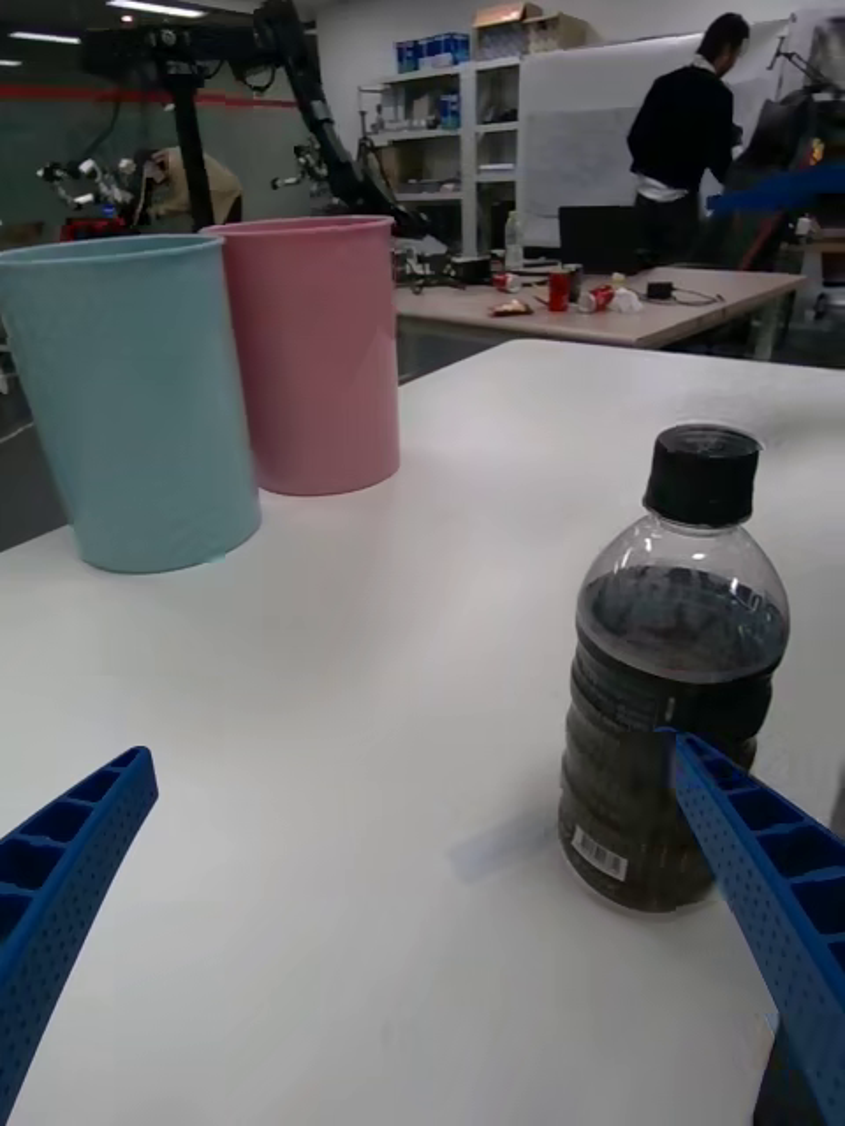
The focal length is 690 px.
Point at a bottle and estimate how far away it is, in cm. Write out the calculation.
Location: (676, 704)
Opposite edges: (576, 638), (771, 694)
Apparent size = √((771 - 576)² + (694 - 638)²) = 203 px
Physical size ≈ 6.4 cm
Distance from the camera = focal length · physical size / apparent size = 690 · 6.4 / 203 = 21.8 cm
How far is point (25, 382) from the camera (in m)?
0.467
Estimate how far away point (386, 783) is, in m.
0.334
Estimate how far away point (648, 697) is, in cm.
22.0
